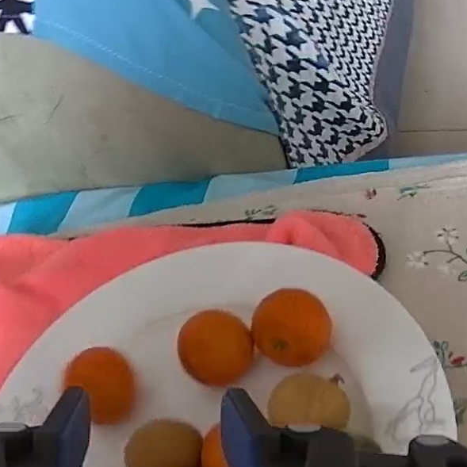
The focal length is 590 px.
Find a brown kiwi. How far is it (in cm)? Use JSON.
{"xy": [164, 452], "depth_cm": 20.8}
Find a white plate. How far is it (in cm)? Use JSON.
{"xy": [404, 333], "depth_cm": 20.9}
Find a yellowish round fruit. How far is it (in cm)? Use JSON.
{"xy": [309, 400], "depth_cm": 19.6}
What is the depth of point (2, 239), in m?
0.375
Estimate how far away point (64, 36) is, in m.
0.320
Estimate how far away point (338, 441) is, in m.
0.090
